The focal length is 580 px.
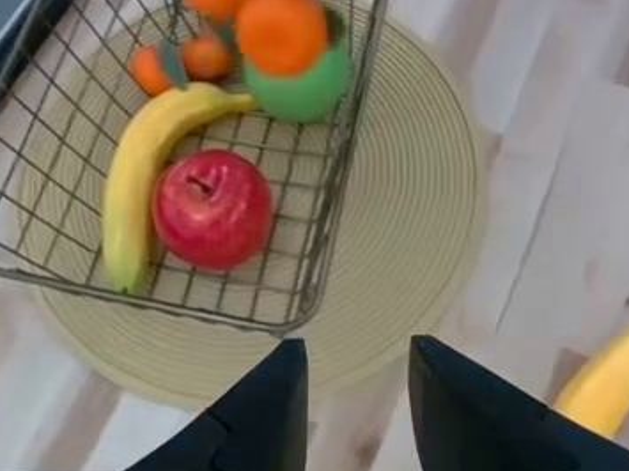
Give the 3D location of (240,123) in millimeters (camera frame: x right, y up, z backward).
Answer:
(-61, 92, -475)

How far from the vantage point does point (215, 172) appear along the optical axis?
0.376 metres

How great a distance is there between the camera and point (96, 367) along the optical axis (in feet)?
1.311

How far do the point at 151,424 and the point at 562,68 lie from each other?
42.8cm

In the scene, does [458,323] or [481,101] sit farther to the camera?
[481,101]

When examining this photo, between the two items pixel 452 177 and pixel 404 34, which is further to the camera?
pixel 404 34

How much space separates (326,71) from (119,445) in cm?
29.7

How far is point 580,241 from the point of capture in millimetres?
424

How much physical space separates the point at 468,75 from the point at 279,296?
245 millimetres

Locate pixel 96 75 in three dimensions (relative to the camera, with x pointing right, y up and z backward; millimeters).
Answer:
(-189, 139, -500)

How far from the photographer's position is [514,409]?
7.4 cm

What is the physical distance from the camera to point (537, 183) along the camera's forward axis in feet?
1.456

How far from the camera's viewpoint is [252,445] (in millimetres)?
64

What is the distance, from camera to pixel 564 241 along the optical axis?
425 mm

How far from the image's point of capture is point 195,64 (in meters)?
0.460

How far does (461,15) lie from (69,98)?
1.126 feet

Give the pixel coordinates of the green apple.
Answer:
(307, 82)

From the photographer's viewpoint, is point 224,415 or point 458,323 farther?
point 458,323
